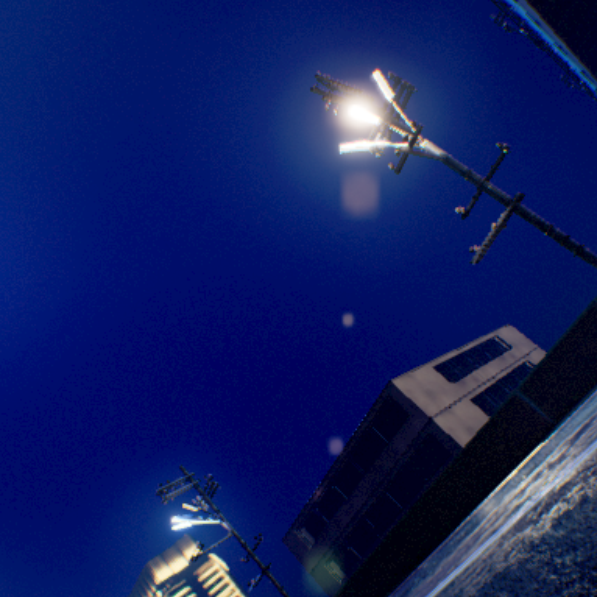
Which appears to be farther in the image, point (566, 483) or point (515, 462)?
point (515, 462)

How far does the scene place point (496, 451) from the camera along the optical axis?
12344mm

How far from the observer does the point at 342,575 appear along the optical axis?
31.1 m

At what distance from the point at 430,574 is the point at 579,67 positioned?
40.9m

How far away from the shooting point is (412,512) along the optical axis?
14284 mm

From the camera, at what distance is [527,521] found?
3.77 metres

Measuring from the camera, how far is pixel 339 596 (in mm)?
16745

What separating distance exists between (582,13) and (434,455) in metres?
27.5

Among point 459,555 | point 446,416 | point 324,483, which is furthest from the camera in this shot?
point 324,483

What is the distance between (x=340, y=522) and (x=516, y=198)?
25145 millimetres

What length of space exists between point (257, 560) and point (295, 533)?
592 inches

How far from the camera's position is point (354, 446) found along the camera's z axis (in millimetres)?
28618

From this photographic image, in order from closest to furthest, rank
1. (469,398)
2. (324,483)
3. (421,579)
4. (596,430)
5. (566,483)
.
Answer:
(566,483) → (596,430) → (421,579) → (469,398) → (324,483)

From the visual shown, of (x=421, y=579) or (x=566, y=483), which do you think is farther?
(x=421, y=579)

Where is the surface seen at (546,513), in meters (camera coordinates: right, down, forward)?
(1.84, 1.60, 3.35)

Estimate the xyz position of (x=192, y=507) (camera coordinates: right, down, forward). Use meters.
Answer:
(-4.19, 8.45, 19.39)

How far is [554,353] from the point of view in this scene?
11214mm

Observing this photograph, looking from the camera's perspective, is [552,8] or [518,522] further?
[552,8]

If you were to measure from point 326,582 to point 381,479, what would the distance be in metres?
10.1

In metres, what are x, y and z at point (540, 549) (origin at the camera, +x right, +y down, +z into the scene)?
(1.41, 1.46, 2.60)

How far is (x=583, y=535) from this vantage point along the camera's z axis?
6.89 feet

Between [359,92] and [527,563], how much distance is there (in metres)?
13.1

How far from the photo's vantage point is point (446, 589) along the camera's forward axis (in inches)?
178
